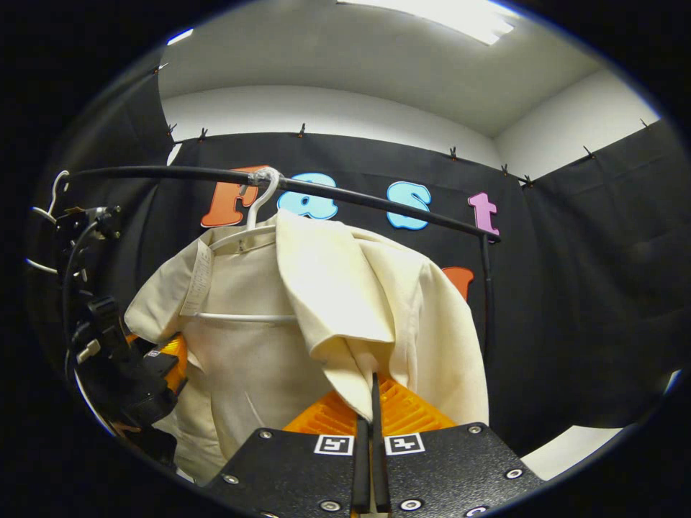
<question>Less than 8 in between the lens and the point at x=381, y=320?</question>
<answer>Yes.</answer>
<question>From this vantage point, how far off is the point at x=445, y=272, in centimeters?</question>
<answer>That's 86.1 cm.</answer>
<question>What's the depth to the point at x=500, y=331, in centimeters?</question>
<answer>It's about 80.6 cm away.</answer>
